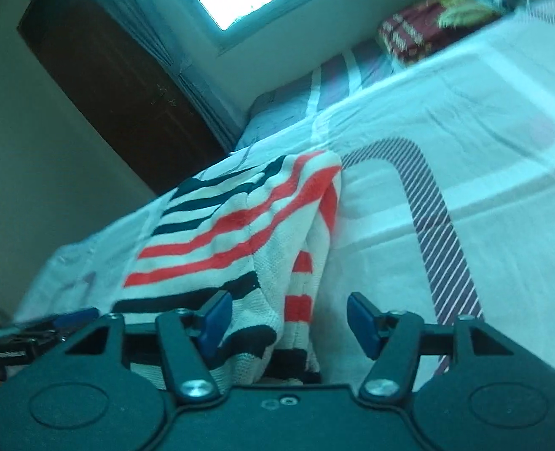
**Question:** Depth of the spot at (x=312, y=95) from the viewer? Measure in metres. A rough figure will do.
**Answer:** 1.35

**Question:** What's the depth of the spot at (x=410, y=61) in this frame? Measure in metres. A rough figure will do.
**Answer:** 0.96

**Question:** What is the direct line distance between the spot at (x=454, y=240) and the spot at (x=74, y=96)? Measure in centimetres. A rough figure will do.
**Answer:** 261

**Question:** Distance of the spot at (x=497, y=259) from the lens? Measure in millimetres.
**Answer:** 150

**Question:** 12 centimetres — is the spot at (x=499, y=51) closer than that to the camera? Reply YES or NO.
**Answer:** NO.

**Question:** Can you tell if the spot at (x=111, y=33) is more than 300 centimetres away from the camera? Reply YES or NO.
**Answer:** NO.

